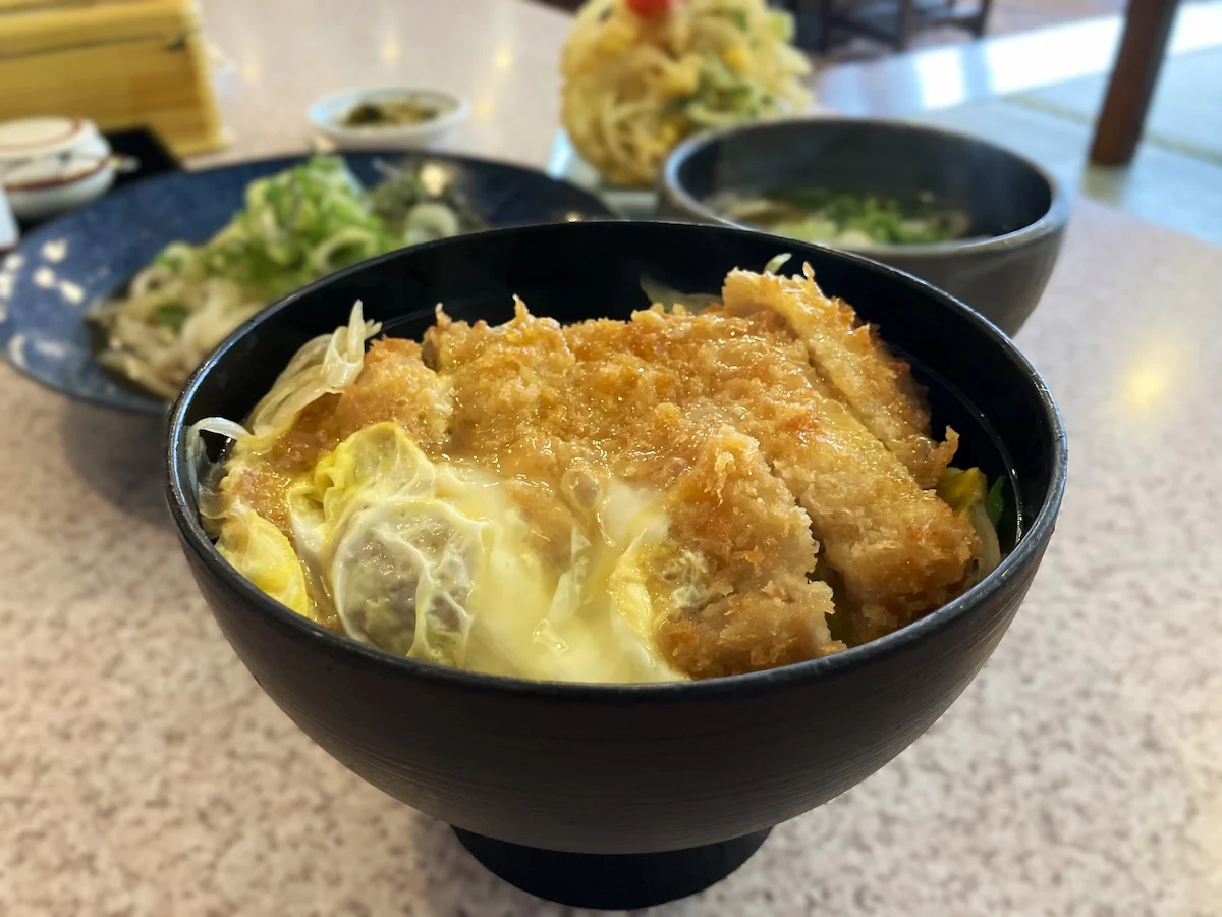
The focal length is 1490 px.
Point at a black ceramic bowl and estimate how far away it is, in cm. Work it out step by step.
Pixel: (896, 172)
Endpoints: (683, 143), (1057, 238)
Size in the image = sqrt((1057 - 683)**2 + (238 - 143)**2) = 386 px
Real size ~ 12.0 cm
Depth = focal length * real size / size in the image = 1490 * 12.0 / 386 = 46.3 cm
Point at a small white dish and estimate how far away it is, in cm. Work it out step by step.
Pixel: (387, 133)
Endpoints: (310, 121), (469, 114)
Size in the image = sqrt((469 - 310)**2 + (121 - 114)**2) = 159 px
Real size ~ 7.8 cm
Depth = focal length * real size / size in the image = 1490 * 7.8 / 159 = 73.1 cm
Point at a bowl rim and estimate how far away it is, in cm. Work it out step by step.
Pixel: (617, 691)
Endpoints: (183, 532), (1051, 520)
Size in the image = sqrt((1051 - 183)**2 + (532 - 520)**2) = 868 px
Real size ~ 14.6 cm
Depth = focal length * real size / size in the image = 1490 * 14.6 / 868 = 25.1 cm
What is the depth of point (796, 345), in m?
0.32
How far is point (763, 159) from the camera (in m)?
0.48
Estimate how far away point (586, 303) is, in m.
0.36
